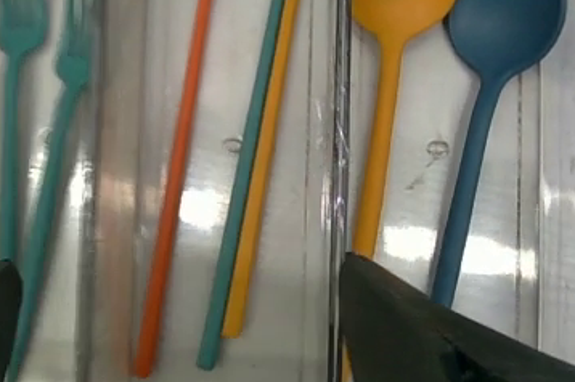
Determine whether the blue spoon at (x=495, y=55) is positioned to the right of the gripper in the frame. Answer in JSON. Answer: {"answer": true}
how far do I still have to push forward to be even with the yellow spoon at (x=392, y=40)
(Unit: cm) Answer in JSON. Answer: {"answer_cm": 11.3}
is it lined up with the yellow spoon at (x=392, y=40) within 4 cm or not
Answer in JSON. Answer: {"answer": false}
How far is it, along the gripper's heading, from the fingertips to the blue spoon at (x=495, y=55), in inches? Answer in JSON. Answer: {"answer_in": 4.0}
